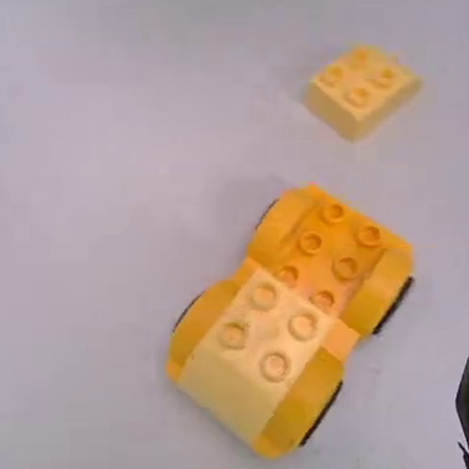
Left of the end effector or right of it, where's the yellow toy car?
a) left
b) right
b
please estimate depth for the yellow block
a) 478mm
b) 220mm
b
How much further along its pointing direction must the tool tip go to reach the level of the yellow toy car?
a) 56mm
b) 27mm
a
